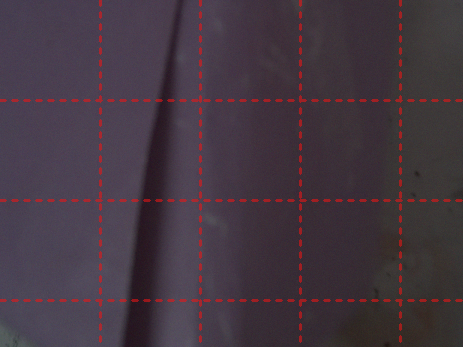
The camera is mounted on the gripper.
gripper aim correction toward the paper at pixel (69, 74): left: 0.022 meters, then up: 0.073 meters
